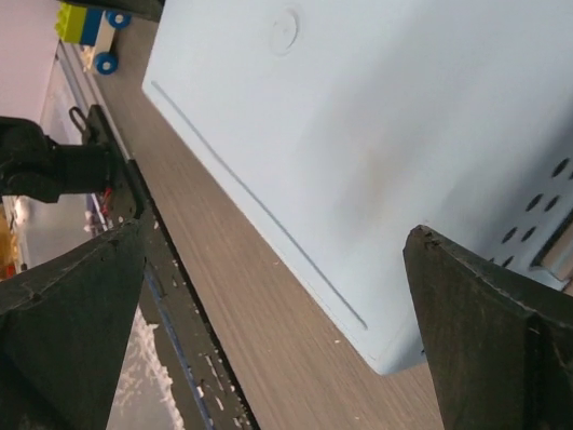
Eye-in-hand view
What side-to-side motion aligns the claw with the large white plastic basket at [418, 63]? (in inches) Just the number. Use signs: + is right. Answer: +2.1
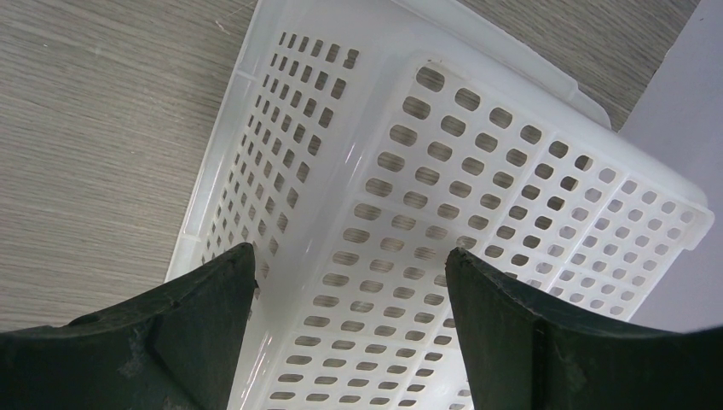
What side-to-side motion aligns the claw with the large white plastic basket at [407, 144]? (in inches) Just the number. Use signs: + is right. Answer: +0.7
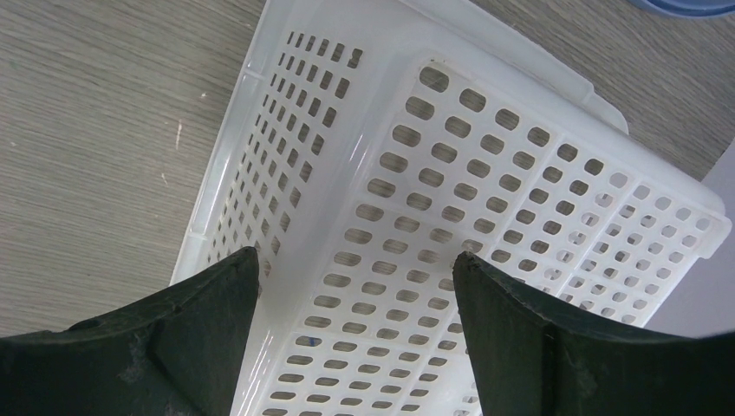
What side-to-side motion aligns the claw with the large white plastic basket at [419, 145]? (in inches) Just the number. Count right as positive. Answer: +0.8
